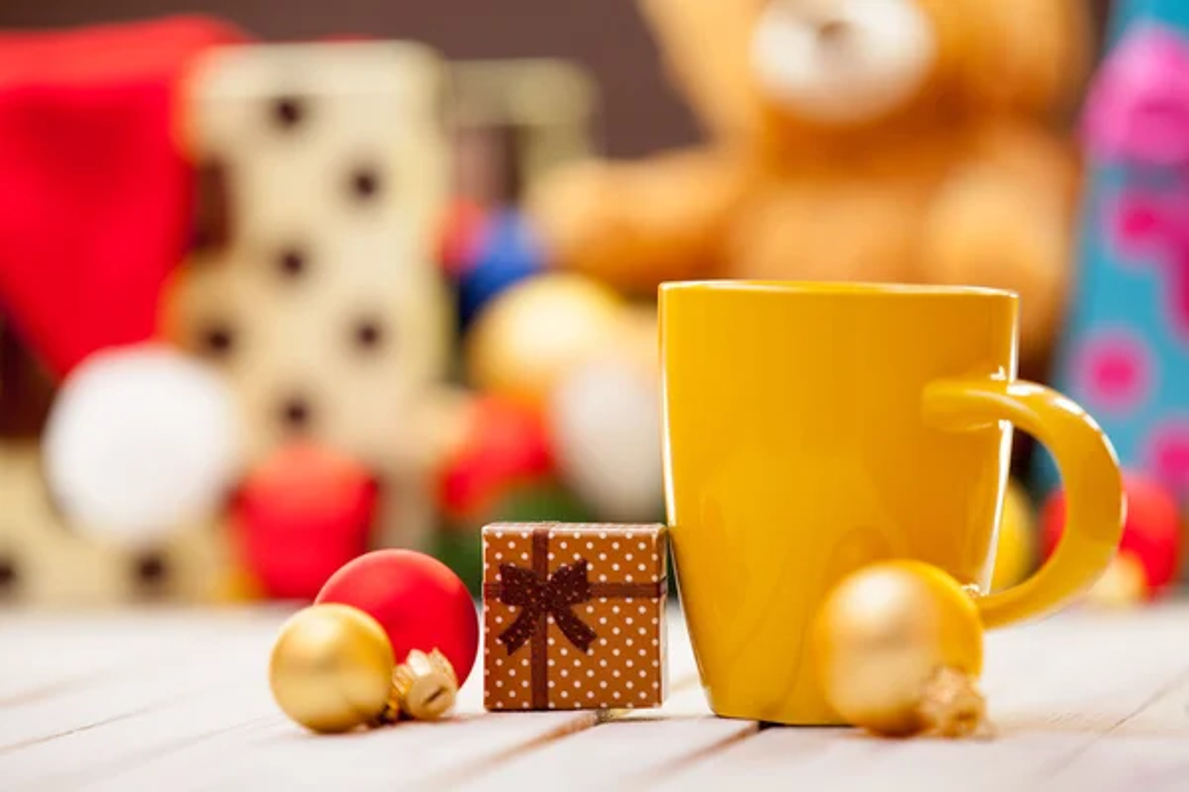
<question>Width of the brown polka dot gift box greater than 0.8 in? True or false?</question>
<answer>true</answer>
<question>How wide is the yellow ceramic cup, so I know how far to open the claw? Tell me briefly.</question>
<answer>roughly 4.3 in</answer>
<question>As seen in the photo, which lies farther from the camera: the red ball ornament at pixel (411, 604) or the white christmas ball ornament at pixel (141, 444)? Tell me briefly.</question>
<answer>I'd go with the white christmas ball ornament.</answer>
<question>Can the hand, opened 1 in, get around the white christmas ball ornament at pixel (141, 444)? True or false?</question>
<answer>false</answer>
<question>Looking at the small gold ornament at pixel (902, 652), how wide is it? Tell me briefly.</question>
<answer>The small gold ornament at pixel (902, 652): about 1.6 in.</answer>
